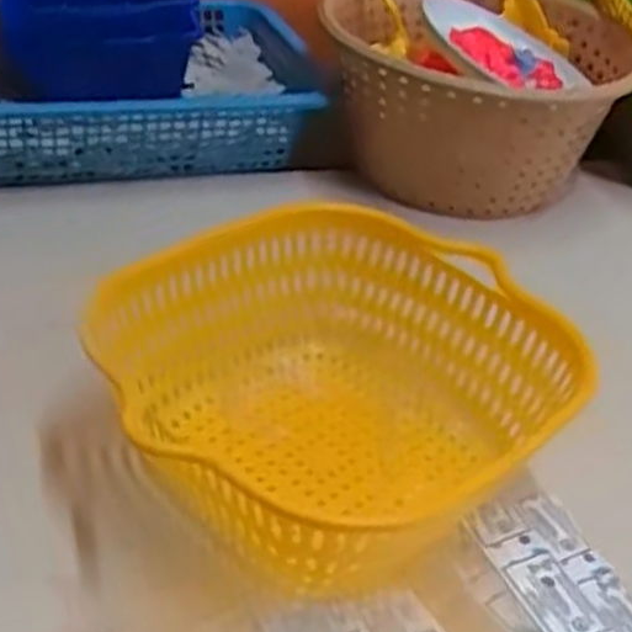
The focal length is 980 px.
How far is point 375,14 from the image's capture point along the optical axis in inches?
30.51

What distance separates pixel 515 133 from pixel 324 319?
19.3 cm

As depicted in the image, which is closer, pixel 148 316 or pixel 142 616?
pixel 142 616

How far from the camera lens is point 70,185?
0.673 metres

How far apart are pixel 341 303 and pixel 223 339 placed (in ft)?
0.239

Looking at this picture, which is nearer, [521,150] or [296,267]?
[296,267]

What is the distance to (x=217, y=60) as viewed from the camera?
2.638 ft

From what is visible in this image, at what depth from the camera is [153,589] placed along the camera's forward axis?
0.413m

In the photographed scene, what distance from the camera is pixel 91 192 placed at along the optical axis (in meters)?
0.684

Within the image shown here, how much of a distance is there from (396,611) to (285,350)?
6.73 inches

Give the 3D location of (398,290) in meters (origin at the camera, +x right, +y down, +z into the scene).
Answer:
(0.045, -0.014, 0.528)

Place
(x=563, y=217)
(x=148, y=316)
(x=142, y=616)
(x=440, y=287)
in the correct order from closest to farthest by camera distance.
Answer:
(x=142, y=616) < (x=148, y=316) < (x=440, y=287) < (x=563, y=217)

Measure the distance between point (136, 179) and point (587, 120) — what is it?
313 mm

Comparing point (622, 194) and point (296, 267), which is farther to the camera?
point (622, 194)

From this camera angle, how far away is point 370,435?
49.9 cm

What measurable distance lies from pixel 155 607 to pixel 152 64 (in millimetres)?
439

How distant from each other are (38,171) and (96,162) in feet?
0.130

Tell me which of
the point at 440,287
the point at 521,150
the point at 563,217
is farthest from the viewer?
the point at 563,217

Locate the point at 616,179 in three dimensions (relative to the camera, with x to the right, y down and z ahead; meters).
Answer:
(0.240, -0.109, 0.783)

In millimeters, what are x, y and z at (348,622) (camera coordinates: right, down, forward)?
(13, 127, 404)

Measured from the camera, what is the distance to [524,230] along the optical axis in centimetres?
69.8

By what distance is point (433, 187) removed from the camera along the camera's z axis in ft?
2.261

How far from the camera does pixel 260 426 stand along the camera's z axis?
49.4cm
